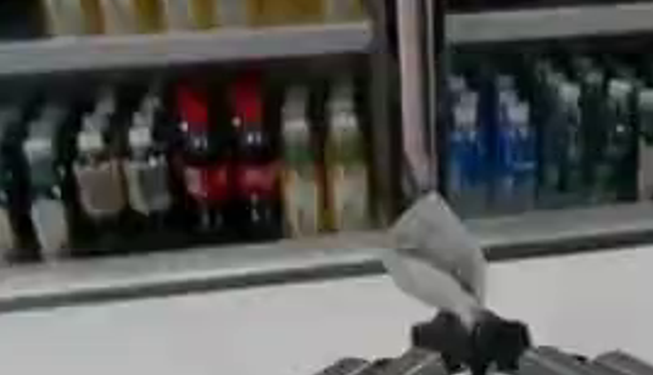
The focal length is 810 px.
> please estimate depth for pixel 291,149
around 1.20 m
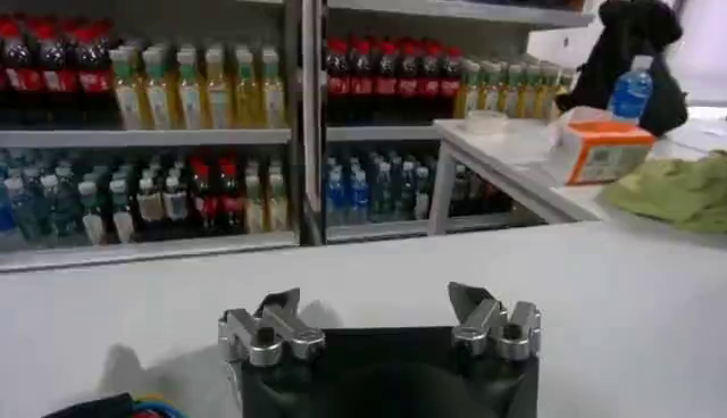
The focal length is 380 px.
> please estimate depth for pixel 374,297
around 0.34 m
